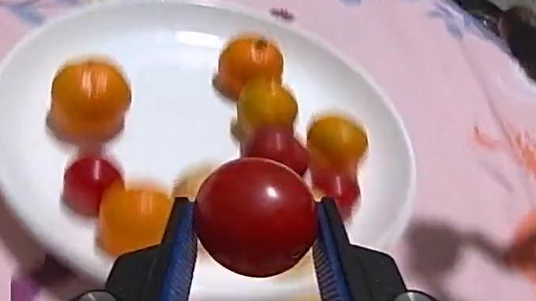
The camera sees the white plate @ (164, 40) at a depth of 37 cm.
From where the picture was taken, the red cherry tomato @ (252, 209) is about 11 cm away.
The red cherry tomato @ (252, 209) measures 3 cm across.
